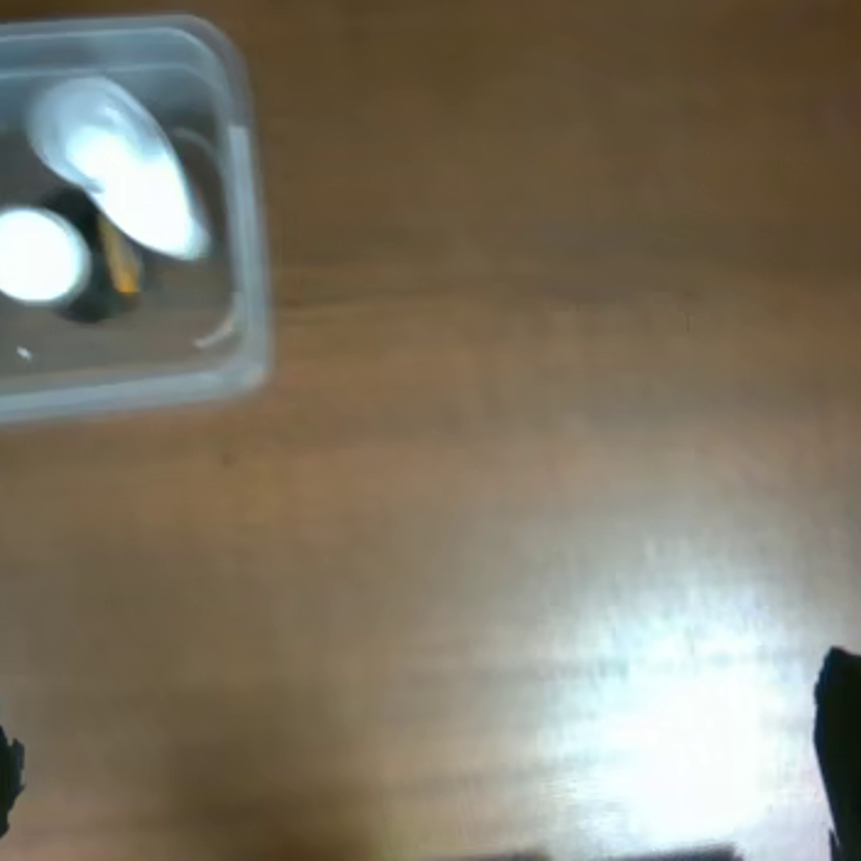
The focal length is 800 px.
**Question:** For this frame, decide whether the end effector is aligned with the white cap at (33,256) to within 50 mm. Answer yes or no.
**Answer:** No

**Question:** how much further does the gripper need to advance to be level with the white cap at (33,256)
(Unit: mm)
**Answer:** 190 mm

